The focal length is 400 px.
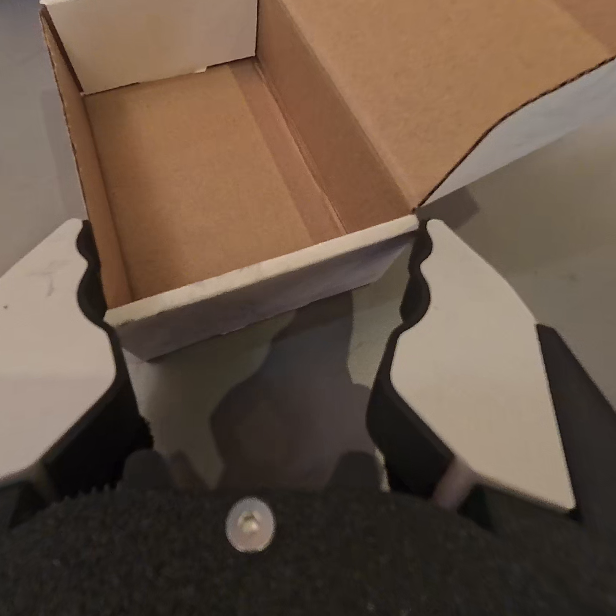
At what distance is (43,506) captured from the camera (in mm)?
62

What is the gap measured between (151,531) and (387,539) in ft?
0.092

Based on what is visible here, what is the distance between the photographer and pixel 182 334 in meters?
0.141

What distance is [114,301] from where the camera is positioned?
0.128 meters

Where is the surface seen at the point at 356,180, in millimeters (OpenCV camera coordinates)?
(18, -54, 161)

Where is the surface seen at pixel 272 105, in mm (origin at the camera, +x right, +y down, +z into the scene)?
(-20, -111, 201)

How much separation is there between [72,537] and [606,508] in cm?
6.9

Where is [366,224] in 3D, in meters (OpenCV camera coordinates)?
(0.022, -0.036, 0.167)

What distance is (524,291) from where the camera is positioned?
19.4 centimetres

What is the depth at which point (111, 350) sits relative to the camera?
0.074 meters

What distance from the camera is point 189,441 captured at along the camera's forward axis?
155 mm

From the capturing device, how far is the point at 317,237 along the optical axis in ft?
0.604

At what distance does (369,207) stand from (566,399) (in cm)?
10.0

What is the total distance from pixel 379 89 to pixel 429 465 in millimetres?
127

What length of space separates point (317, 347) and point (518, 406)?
0.332 ft

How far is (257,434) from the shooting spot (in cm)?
15.9

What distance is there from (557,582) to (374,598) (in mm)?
23

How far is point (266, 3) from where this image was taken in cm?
17.2
